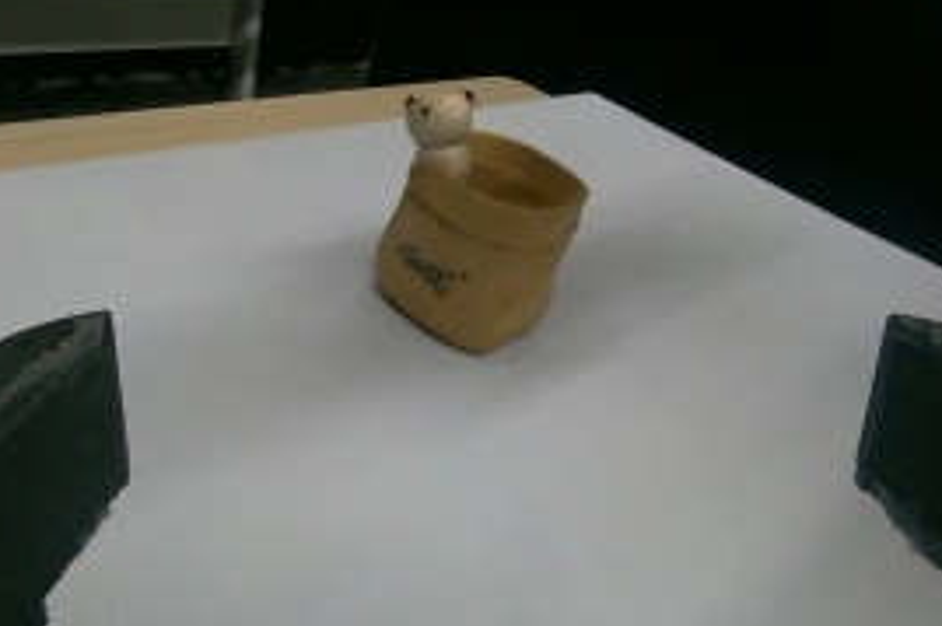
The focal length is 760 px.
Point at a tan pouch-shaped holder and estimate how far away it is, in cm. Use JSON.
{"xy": [478, 257], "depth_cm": 31.6}
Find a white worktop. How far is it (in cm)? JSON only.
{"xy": [260, 396], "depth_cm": 29.0}
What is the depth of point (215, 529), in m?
0.24
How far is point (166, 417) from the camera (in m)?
0.27
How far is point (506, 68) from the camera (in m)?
1.67
